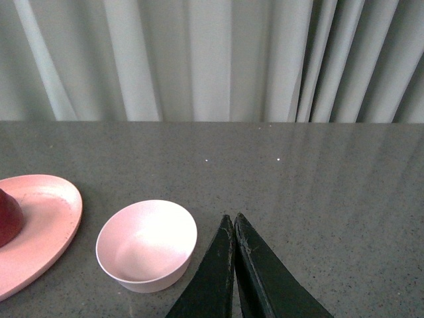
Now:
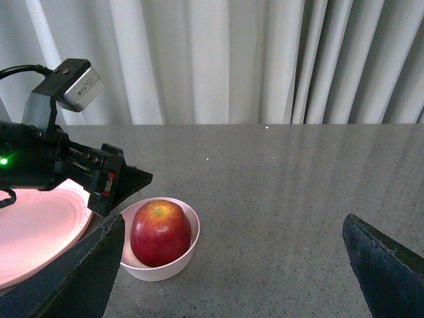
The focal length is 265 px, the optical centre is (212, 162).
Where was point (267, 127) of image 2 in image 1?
[270, 125]
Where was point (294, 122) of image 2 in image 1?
[299, 120]
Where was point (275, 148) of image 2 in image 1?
[280, 148]
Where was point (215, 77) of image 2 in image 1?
[216, 72]
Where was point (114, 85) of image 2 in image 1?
[108, 79]
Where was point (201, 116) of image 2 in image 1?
[200, 113]
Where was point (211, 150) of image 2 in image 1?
[211, 150]
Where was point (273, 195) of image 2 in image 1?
[277, 203]
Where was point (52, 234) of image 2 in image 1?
[34, 246]
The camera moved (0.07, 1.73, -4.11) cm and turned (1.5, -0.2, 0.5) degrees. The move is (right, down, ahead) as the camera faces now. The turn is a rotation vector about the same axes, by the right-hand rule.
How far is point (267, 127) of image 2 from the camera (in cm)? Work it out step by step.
Same point in image 1: (270, 125)
Lens distortion: small
With the camera's turn undone = (270, 125) rotated by (-1.5, 0.2, -0.5) degrees = (270, 132)
Disparity in y = 132 - 127 = 5 px, too small to triangulate
Depth by eye: about 71.7 cm
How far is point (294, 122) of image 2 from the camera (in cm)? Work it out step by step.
Same point in image 1: (299, 120)
Lens distortion: small
With the camera's turn undone = (299, 120) rotated by (-1.5, 0.2, -0.5) degrees = (299, 126)
Disparity in x = 299 - 294 = 5 px, too small to triangulate
Depth by eye: about 71.3 cm
